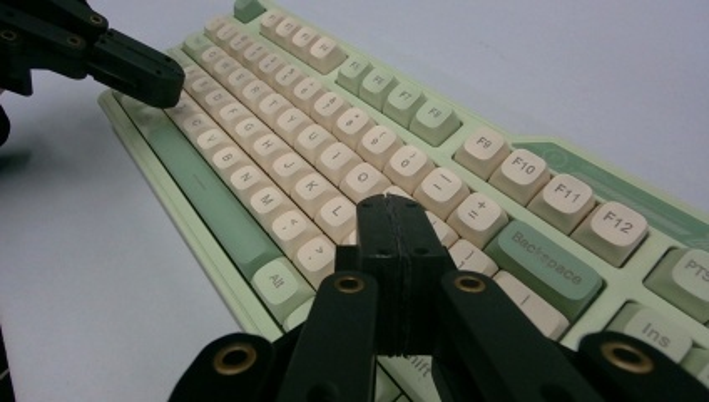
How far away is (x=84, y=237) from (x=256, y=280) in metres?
0.13

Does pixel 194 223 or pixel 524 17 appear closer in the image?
pixel 194 223

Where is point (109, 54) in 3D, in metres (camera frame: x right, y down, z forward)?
(-0.116, -0.070, 0.172)

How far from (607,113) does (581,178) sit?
0.283 ft

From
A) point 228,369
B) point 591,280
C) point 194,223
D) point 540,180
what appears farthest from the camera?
point 194,223

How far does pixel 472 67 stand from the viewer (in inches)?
9.50

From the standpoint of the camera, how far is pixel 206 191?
0.565 feet

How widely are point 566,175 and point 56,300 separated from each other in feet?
0.80

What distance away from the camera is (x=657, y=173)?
0.578 ft

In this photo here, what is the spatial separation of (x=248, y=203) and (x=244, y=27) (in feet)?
0.52

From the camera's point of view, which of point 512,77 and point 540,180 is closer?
point 540,180

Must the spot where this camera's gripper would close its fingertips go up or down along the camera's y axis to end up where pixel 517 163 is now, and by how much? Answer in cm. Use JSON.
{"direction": "up", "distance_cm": 2.4}

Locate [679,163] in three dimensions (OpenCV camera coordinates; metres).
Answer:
(0.161, -0.019, 0.178)

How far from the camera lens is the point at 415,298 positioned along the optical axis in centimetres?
7.6

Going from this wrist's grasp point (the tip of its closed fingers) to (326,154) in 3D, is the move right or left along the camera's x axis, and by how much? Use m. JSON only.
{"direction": "left", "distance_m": 0.021}

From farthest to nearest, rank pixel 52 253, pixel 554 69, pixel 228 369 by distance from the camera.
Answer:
pixel 554 69 → pixel 52 253 → pixel 228 369

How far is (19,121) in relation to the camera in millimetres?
276

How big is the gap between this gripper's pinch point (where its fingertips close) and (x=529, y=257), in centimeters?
5.5

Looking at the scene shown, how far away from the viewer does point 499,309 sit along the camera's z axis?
61mm

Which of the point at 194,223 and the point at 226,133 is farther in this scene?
the point at 226,133

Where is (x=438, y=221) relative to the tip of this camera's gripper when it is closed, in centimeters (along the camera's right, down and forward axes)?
(2.5, 0.0, 3.0)

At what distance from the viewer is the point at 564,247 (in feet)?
0.43

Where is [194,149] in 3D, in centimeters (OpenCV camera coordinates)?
(-8.6, -2.8, 19.7)

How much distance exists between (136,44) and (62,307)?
0.449 ft

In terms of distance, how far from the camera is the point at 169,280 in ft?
0.59

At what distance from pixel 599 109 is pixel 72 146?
0.34m

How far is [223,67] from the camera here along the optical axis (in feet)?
0.75
